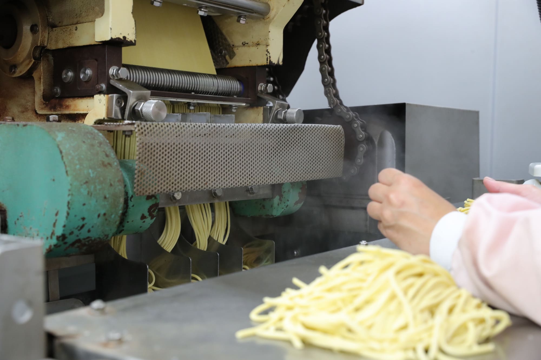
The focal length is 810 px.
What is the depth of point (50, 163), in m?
1.181
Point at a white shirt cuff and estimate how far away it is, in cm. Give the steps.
Position in the image: (447, 238)
Edge pixels: (438, 263), (456, 211)
Size in the image = √((456 - 438)² + (263 - 211)²) = 55 px
Real size ≈ 6.8 cm
Depth = focal length × real size / size in the image = 810 × 6.8 / 55 = 100.1 cm
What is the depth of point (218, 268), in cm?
152.5
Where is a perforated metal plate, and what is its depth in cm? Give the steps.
Position in the image: (232, 154)
Edge pixels: (137, 159), (343, 150)
Size in the image = √((343 - 137)² + (159 - 150)²) = 206 px
Real size ≈ 34.5 cm
Depth = focal length × real size / size in the image = 810 × 34.5 / 206 = 135.7 cm
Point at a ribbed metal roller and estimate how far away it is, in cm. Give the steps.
Position in the image: (184, 81)
Edge pixels: (127, 74), (241, 88)
Size in the image = √((241 - 127)² + (88 - 74)²) = 115 px
Real size ≈ 21.8 cm
Depth = focal length × real size / size in the image = 810 × 21.8 / 115 = 153.5 cm
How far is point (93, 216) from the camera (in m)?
1.203
